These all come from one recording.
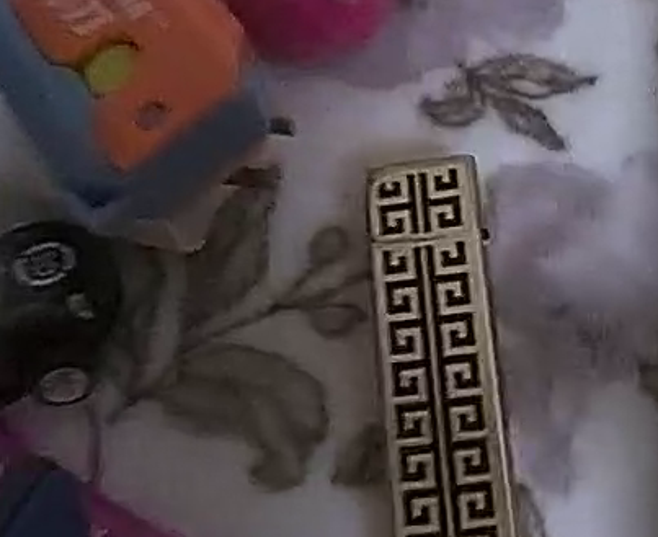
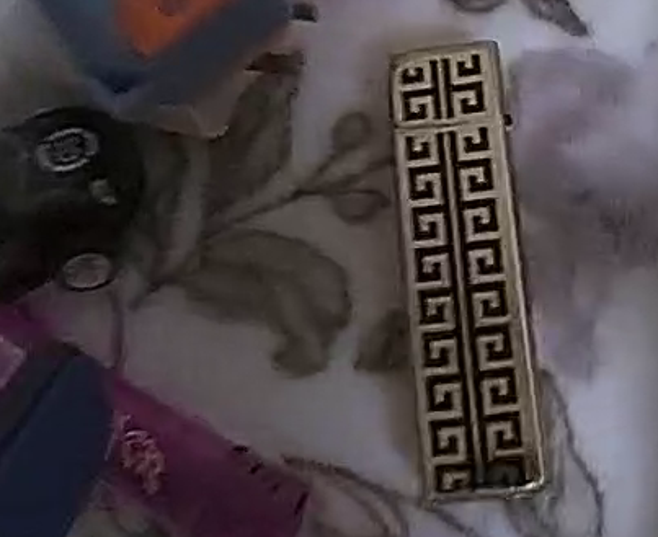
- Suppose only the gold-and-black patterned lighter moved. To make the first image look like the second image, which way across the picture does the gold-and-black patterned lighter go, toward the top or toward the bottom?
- Toward the top.
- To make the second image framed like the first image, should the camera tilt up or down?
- Up.
